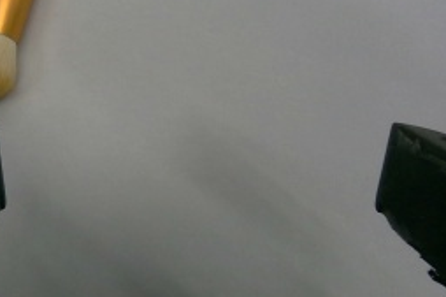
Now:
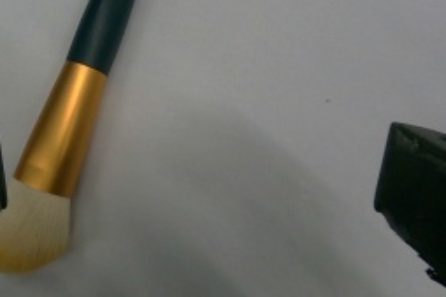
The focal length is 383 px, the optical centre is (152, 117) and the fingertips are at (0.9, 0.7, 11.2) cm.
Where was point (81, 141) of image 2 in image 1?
out of view
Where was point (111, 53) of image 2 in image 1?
out of view
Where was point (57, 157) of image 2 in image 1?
[6, 8]
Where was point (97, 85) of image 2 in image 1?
out of view
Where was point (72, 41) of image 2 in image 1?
out of view
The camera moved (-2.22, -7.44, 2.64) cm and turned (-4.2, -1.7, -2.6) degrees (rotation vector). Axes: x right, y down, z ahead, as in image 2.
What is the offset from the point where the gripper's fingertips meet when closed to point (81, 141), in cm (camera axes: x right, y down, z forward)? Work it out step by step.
In image 1: out of view, so can't triangulate
Estimated depth ≈ 13.7 cm
Right of the camera = (x - centre x) * depth / focal length = (81 - 152) * 13.7 / 383 = -2.5 cm
Down from the camera = (y - centre y) * depth / focal length = (141 - 117) * 13.7 / 383 = 0.9 cm
Offset = (right, down, depth) - fingertips = (-2.5, 0.9, 13.7) - (0.9, 0.7, 11.2) = (-3.4, 0.2, 2.5) cm
Between the fingers? no
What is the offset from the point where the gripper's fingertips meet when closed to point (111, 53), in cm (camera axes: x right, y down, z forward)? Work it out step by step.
In image 1: out of view, so can't triangulate
Estimated depth ≈ 14.0 cm
Right of the camera = (x - centre x) * depth / focal length = (111 - 152) * 14.0 / 383 = -1.5 cm
Down from the camera = (y - centre y) * depth / focal length = (53 - 117) * 14.0 / 383 = -2.3 cm
Offset = (right, down, depth) - fingertips = (-1.5, -2.3, 14.0) - (0.9, 0.7, 11.2) = (-2.4, -3.0, 2.8) cm
Between the fingers? no
